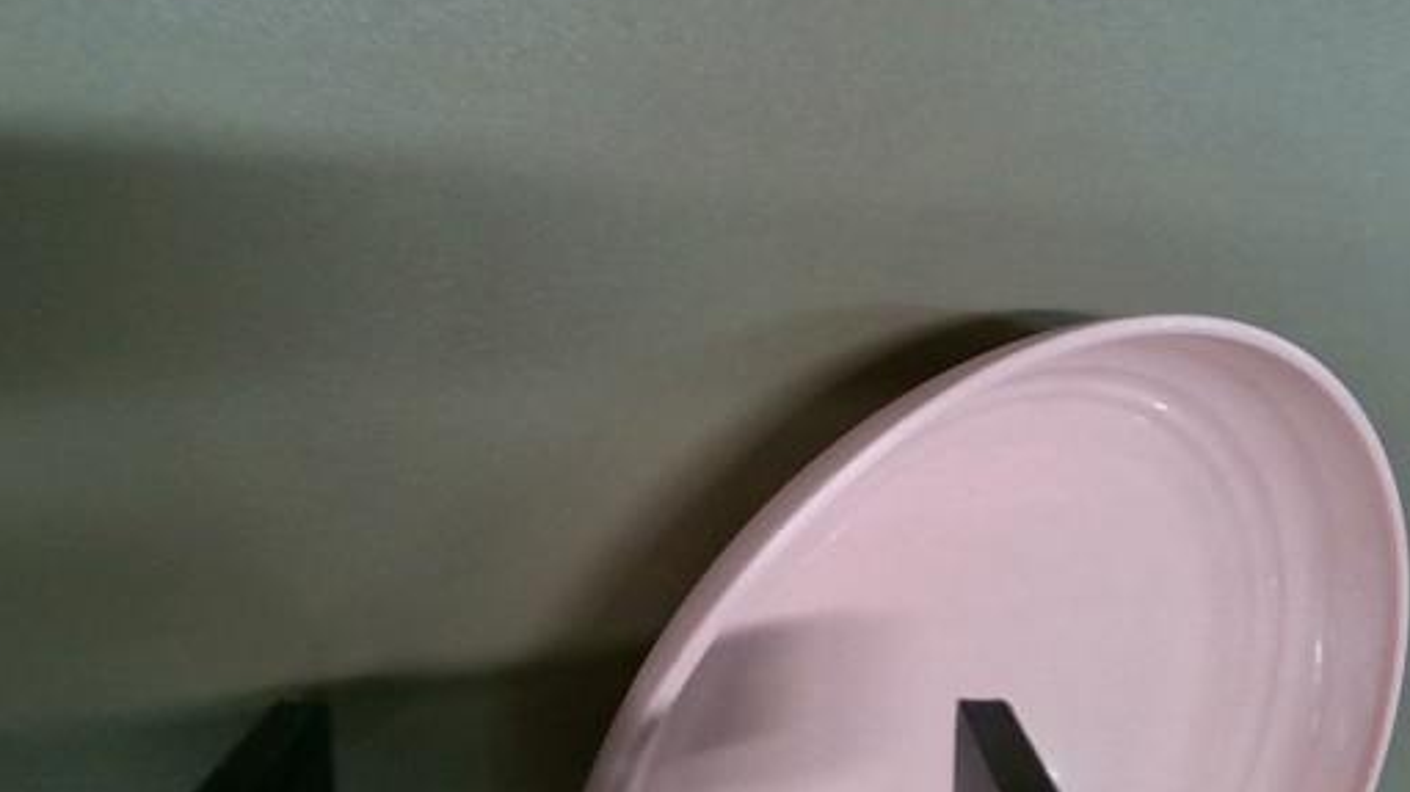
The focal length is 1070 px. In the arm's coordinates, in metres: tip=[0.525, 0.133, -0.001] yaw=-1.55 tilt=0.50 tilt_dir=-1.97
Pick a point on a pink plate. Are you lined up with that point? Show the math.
Pink plate: at (1124, 528)
Where the gripper would land: (622, 693)
Gap right in the image ≈ 0.107 m
Gap up in the image ≈ 0.004 m
Image right, in the arm's axes = (cos(yaw), sin(yaw)) = (cos(-1.55), sin(-1.55)) = (0.021, -1.000)
Image up, in the arm's axes = (-sin(yaw), cos(yaw)) = (1.000, 0.021)
Move = gap right × image right + gap up × image up = 0.107 × (0.021, -1.000) + 0.004 × (1.000, 0.021) = (0.006, -0.107) m
New position = tip + move = (0.525, 0.133) + (0.006, -0.107) = (0.531, 0.026) m
Length of the move = √(0.006² + (-0.107)²) = 0.107 m
Lined up (within 0.02 m)? 0.107 ≥ 0.02, so no
